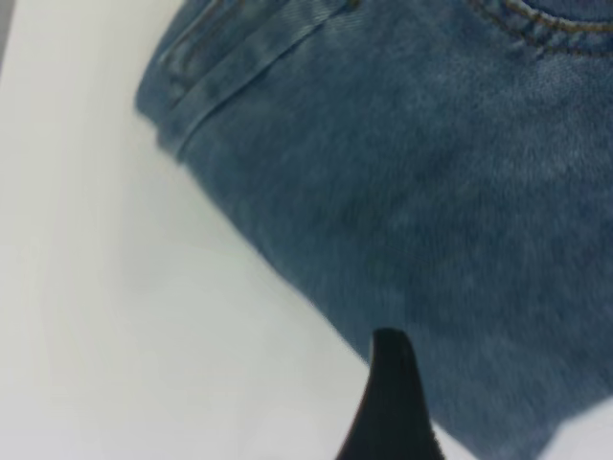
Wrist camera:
Can you estimate how far the spot at pixel (386, 432) is from the spot at pixel (132, 446) in centimetres? Just the number.
22.1
Which is farther from the spot the photo was taken from, the spot at pixel (111, 403) or the spot at pixel (386, 432)?
spot at pixel (111, 403)
What is the depth value of the spot at pixel (380, 334) in centimetres? Just the number.
12.2
What's the distance from my viewpoint to the spot at pixel (309, 430) in centimetres? Just the number.
24.0
How far is the spot at pixel (132, 446) from me, looking through this camera in centimetres? Just the number.
27.5
Estimate the camera's range to the spot at pixel (143, 362). Give it in centimetres. Just the number.
26.8
Where along the depth axis is the spot at pixel (81, 444), counting from the camera in centimetres? Just the number.
28.7
